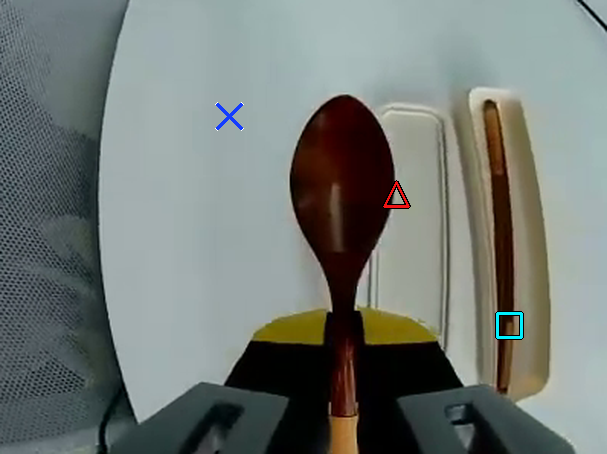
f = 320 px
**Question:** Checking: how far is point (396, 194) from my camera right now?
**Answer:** About 215 mm.

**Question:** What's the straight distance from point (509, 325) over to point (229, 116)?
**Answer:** It comes to 258 mm.

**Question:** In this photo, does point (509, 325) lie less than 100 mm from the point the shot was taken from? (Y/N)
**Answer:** N

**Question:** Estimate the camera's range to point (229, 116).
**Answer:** 227 mm, roughly.

